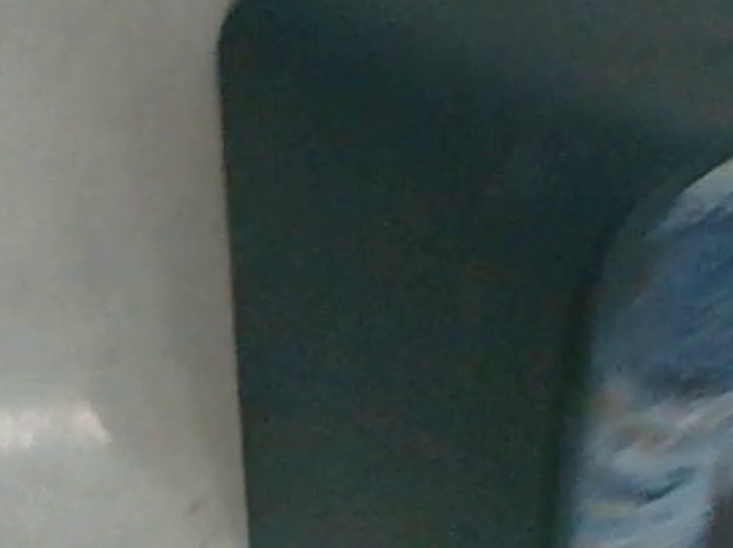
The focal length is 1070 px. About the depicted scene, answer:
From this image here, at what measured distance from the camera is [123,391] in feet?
0.53

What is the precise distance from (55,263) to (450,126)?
0.213ft

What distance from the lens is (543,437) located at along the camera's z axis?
102mm

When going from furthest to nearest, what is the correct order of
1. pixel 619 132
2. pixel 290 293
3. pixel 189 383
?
pixel 189 383 → pixel 290 293 → pixel 619 132

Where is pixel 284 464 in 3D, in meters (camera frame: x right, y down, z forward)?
(-0.012, 0.028, 0.163)

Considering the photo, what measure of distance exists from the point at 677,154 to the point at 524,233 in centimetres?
1.5

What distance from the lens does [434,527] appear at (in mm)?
126

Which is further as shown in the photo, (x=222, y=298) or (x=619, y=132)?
(x=222, y=298)

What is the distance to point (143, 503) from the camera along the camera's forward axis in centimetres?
17.4

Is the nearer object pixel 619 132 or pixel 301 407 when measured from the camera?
pixel 619 132

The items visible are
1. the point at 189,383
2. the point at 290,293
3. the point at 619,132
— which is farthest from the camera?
the point at 189,383

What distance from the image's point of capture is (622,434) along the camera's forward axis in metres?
0.10

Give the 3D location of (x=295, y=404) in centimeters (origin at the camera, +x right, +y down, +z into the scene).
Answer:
(-1.0, 1.8, 15.3)

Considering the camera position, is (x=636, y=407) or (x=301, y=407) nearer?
(x=636, y=407)

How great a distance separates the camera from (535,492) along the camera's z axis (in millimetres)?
106

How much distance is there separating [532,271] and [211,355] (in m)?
0.08

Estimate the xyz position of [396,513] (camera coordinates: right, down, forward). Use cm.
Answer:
(0.4, 2.9, 13.4)

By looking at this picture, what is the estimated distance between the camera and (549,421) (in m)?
0.10

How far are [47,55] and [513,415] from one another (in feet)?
0.24

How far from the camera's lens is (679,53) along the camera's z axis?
0.370ft

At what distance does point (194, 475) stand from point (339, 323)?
56mm

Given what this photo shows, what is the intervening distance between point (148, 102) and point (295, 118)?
0.080 feet

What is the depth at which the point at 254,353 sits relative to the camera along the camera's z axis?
0.531 feet
